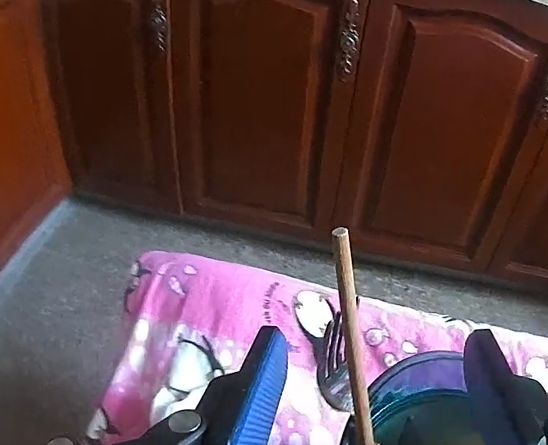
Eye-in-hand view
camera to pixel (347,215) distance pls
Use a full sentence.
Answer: Pixel (347,215) is at a depth of 104.3 cm.
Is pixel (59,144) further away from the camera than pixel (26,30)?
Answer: yes
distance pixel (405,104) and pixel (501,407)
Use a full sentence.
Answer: Pixel (405,104) and pixel (501,407) sit about 82.0 cm from each other.
